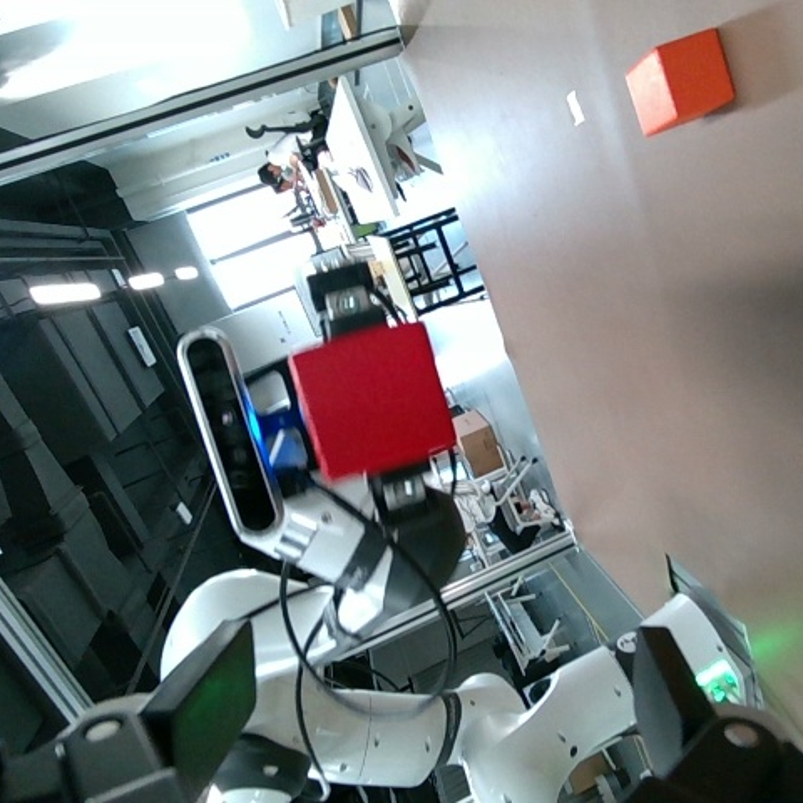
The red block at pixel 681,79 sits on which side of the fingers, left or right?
right
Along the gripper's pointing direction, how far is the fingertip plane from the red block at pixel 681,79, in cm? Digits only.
29.9
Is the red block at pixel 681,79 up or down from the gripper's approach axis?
up
